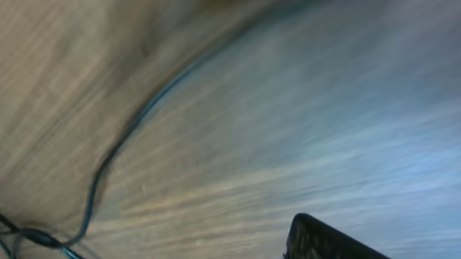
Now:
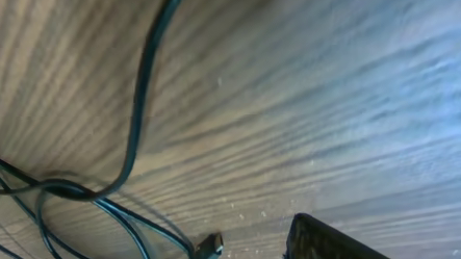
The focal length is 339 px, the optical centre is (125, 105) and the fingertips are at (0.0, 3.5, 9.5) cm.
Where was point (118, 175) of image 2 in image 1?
[77, 232]
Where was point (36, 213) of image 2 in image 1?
[12, 251]
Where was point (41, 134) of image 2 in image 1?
[25, 195]
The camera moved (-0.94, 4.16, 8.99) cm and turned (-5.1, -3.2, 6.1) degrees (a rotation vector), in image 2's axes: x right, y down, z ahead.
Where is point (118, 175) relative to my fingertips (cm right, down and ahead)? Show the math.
Same point in image 1: (77, 232)
Lens distortion: small
With the camera's turn undone = (77, 232) rotated by (5.1, 3.2, -6.1) degrees = (109, 201)
Parallax in y = 201 - 175 = 26 px
Pixels from centre = 201 - 105 = 96 px
Depth = (focal length * move down - pixels from centre * move ahead) / parallax = (339 * 4.16 - 96 * 8.99) / 26 = (1410.24 - 863.04) / 26 = 547.2 / 26 = 21.0 cm
Right of the camera = (x - centre x) * depth / focal length = (118 - 125) * 21.0 / 339 = -0.4 cm
Down from the camera = (y - centre y) * depth / focal length = (175 - 105) * 21.0 / 339 = 4.3 cm
Offset = (right, down, depth) - fingertips = (-0.4, 4.3, 21.0) - (0.0, 3.5, 9.5) = (-0.4, 0.8, 11.5) cm
Would the fingertips close on that exact spot? no
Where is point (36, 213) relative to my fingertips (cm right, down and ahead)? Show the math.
Same point in image 1: (12, 251)
Lens distortion: small, but the parallax is too slight for a reliable depth
Depth by eye: about 27.8 cm
Right of the camera = (x - centre x) * depth / focal length = (36 - 125) * 27.8 / 339 = -7.3 cm
Down from the camera = (y - centre y) * depth / focal length = (213 - 105) * 27.8 / 339 = 8.9 cm
Offset = (right, down, depth) - fingertips = (-7.3, 8.9, 27.8) - (0.0, 3.5, 9.5) = (-7.3, 5.4, 18.3) cm
Would the fingertips close on that exact spot? no
